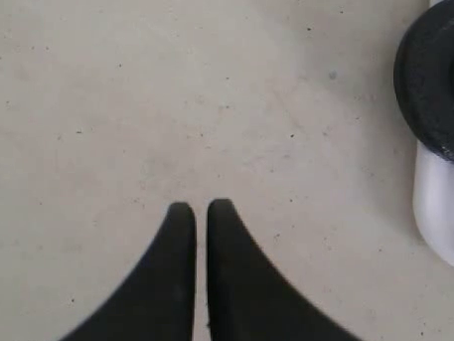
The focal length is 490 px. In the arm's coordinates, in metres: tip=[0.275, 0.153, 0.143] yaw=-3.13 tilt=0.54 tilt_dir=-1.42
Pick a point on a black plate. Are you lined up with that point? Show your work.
Black plate: at (428, 86)
Going straight down, the gripper lands at: (215, 212)
Error right in the image ≈ 0.107 m
Error up in the image ≈ 0.066 m
Image right, in the arm's axes = (cos(yaw), sin(yaw)) = (cos(-3.13), sin(-3.13)) = (-1.000, -0.012)
Image up, in the arm's axes = (-sin(yaw), cos(yaw)) = (0.012, -1.000)
Move = error right × image right + error up × image up = 0.107 × (-1.000, -0.012) + 0.066 × (0.012, -1.000) = (-0.106, -0.067) m
Target = tip + move = (0.275, 0.153) + (-0.106, -0.067) = (0.169, 0.086) m
Distance to move = √((-0.106)² + (-0.067)²) = 0.125 m
Lined up (within 0.02 m)? 0.125 ≥ 0.02, so no
